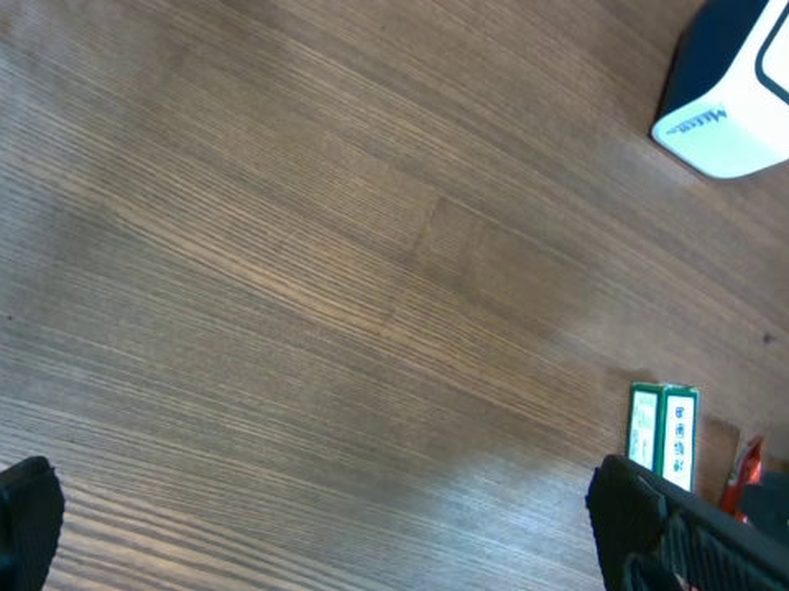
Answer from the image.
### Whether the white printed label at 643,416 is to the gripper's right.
Yes

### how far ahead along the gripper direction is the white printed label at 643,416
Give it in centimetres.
21.6 centimetres

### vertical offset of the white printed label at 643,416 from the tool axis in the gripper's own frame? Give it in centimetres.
Down: 15.8 centimetres

